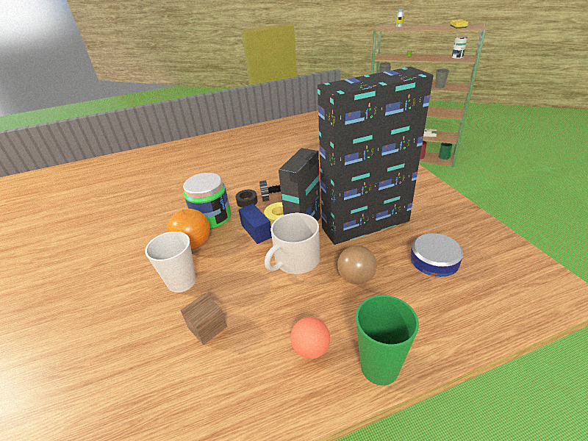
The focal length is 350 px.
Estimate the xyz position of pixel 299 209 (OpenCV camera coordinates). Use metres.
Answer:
(0.010, -0.020, 0.659)

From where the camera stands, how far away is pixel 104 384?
0.50 meters

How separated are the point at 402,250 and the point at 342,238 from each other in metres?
0.12

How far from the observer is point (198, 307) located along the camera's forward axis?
53.9 centimetres

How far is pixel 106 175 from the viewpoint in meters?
1.00

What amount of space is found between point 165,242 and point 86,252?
235 millimetres

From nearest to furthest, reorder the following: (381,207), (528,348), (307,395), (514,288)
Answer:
(307,395) → (528,348) → (514,288) → (381,207)

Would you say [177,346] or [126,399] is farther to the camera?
[177,346]

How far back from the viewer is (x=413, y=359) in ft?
1.63

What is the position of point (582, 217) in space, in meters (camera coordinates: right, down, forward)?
(1.605, -0.018, 1.951)

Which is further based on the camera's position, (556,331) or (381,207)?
(381,207)

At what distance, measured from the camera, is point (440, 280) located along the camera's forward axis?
0.60 meters

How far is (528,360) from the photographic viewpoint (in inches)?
52.36

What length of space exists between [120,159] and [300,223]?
697 mm

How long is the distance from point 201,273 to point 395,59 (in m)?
2.10

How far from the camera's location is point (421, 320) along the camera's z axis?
54.4 centimetres

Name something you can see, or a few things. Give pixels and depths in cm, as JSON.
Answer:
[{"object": "ball", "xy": [310, 337], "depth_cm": 47.6}, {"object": "mug", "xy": [295, 252], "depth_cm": 60.8}, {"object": "jar", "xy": [208, 198], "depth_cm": 71.7}, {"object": "can", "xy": [436, 255], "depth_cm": 60.4}]

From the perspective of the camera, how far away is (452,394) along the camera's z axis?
1.25 meters
